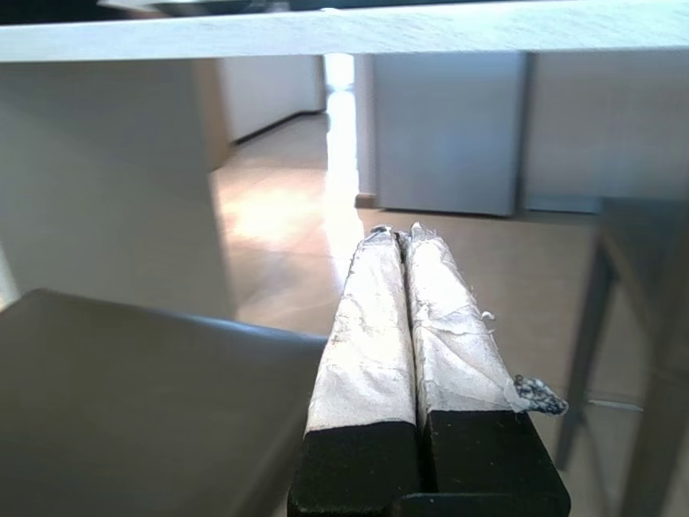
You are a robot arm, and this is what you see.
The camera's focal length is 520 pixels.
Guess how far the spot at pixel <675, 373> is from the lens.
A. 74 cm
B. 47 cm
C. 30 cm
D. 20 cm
B.

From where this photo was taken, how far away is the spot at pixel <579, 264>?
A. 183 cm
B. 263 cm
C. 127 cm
A.

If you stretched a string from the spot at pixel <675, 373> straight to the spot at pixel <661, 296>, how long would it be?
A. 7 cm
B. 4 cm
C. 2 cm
A.

